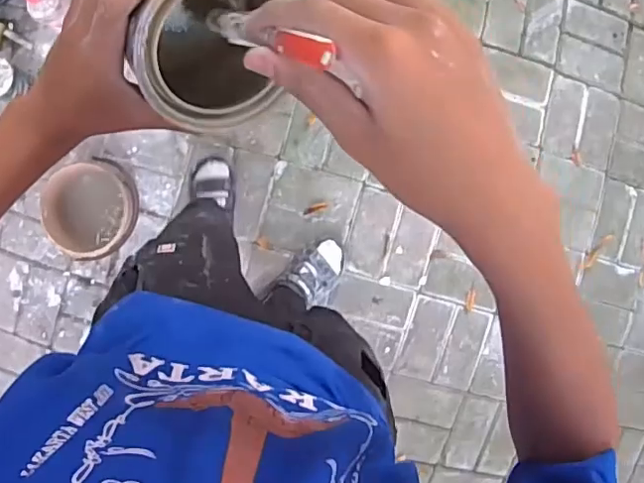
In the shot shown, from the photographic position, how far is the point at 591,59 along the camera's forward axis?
1532 mm

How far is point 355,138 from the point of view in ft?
0.835

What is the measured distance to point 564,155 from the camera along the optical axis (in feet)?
5.094

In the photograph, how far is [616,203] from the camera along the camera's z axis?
63.01 inches

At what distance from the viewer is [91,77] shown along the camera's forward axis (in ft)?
1.030

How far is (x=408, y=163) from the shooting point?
0.810 ft

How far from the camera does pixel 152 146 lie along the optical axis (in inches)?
59.02

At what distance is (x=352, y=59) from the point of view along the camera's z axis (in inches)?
9.06

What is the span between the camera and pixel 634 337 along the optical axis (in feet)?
5.451
